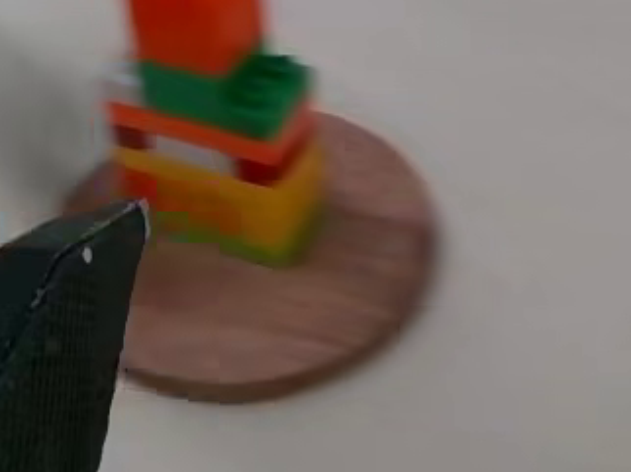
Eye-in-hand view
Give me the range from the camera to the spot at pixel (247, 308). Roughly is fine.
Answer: 0.27m
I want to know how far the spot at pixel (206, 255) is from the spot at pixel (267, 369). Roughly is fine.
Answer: 0.05m
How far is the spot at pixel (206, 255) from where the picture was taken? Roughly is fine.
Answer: 0.28m
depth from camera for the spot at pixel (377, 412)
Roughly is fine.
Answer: 0.25m
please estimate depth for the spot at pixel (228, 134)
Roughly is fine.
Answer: 0.24m
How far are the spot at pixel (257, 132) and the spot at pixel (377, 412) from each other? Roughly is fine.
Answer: 0.10m
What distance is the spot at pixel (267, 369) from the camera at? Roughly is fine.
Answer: 0.25m
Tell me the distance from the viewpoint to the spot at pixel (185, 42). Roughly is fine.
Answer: 0.22m
